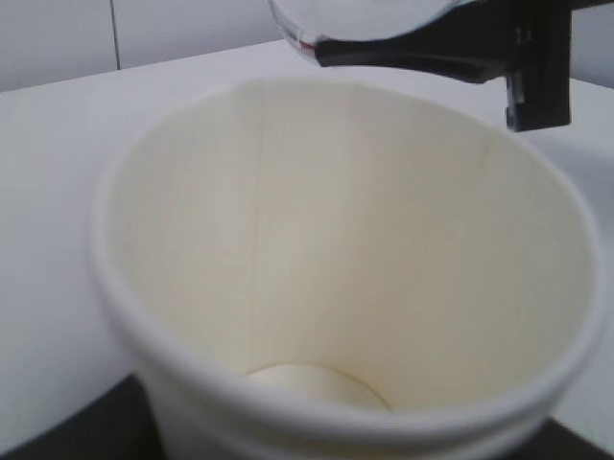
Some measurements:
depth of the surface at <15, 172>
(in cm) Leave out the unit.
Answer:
23.3
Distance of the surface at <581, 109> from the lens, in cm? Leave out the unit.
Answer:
44.9
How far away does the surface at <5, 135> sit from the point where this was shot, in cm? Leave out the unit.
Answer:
26.7
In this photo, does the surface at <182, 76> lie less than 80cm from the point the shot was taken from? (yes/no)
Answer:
yes
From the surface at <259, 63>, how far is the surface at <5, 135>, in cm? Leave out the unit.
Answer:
24.9
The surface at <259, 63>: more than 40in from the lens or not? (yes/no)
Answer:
no
